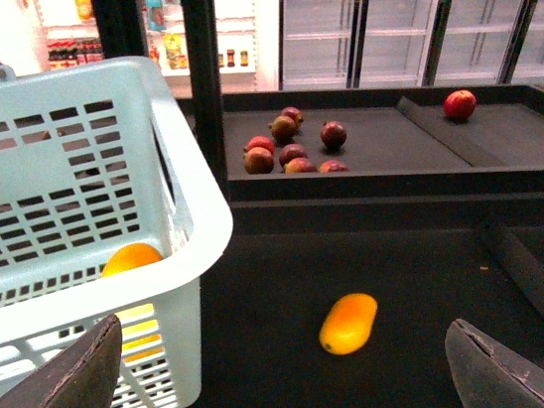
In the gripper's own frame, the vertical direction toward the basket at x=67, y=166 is down.
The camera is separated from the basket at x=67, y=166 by 14.2 inches.
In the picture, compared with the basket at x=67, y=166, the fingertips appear lower.
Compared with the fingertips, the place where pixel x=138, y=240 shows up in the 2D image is higher.
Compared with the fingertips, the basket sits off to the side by 7.0 inches left.
